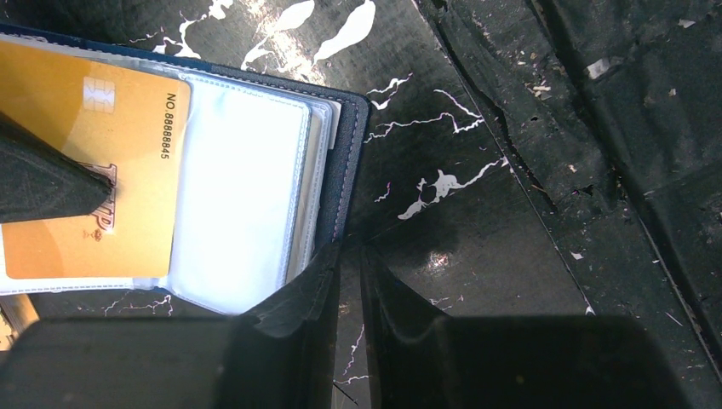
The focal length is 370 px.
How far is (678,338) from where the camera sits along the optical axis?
0.153 meters

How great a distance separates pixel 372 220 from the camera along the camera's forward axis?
0.479 feet

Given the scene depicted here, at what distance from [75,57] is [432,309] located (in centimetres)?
12.7

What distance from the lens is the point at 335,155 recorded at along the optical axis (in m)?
0.135

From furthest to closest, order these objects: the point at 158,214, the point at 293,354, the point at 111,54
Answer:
the point at 158,214, the point at 111,54, the point at 293,354

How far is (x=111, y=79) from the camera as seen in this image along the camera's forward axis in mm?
117

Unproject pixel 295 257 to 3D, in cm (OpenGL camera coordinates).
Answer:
(-2.4, -2.0, -14.8)

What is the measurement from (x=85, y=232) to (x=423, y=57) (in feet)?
0.446

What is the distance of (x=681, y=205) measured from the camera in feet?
0.438

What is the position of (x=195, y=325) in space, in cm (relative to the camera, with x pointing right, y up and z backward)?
(-1.4, -1.0, -3.3)

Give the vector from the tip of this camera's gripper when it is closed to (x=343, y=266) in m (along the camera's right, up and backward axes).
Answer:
(-0.002, -0.007, -0.006)

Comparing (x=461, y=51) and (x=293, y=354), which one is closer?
(x=293, y=354)

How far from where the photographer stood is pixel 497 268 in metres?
0.147

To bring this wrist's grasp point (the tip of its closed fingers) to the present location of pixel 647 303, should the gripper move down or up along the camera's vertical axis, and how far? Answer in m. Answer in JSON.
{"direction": "down", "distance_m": 0.021}

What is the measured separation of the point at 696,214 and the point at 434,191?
0.317 feet

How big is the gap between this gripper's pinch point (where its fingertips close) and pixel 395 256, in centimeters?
1.9

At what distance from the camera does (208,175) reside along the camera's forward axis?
5.46 inches

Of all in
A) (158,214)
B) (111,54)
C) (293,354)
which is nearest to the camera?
(293,354)

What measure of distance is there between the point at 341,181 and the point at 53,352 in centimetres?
11.2

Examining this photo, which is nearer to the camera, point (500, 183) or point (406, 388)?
point (406, 388)

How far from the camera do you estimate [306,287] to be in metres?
0.097

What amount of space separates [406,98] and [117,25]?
10.6cm

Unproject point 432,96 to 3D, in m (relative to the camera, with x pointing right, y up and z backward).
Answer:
(0.027, 0.038, -0.127)

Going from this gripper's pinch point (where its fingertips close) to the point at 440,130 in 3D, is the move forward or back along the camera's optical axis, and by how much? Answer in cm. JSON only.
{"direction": "back", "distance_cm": 1.9}

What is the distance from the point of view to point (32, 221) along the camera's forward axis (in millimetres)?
126

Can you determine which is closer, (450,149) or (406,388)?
(406,388)

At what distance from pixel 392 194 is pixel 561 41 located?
0.251 feet
